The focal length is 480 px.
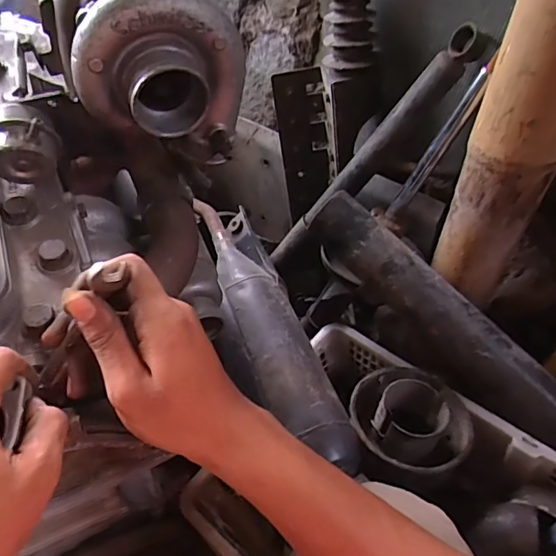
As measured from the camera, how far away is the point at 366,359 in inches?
28.84

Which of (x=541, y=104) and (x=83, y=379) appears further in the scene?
(x=541, y=104)

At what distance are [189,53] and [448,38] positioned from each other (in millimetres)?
366

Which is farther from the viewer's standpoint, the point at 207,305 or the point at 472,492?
the point at 472,492

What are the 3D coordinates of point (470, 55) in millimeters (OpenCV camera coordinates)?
(227, -262, 569)

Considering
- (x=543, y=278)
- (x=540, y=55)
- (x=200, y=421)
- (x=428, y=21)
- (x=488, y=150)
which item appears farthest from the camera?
(x=543, y=278)

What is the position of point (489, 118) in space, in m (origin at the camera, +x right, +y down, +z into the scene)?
(0.221, -0.167, 0.506)

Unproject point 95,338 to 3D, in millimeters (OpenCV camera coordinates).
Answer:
(-102, 34, 269)

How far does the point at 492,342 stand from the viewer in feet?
1.961

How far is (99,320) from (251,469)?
0.122 metres

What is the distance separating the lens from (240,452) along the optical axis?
27.9 centimetres

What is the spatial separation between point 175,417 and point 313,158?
603mm

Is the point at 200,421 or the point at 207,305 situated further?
the point at 207,305

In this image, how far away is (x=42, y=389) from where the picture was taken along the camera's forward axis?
319mm

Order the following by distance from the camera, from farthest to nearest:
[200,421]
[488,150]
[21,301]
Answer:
[488,150]
[21,301]
[200,421]

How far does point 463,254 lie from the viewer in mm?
609

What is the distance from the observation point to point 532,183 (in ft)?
1.701

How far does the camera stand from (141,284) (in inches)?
10.71

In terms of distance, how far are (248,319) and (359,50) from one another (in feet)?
1.253

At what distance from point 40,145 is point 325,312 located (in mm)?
586

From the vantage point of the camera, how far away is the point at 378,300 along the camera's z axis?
2.105 ft

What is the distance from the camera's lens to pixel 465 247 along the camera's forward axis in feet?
1.973

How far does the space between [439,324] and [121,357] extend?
1.421 feet
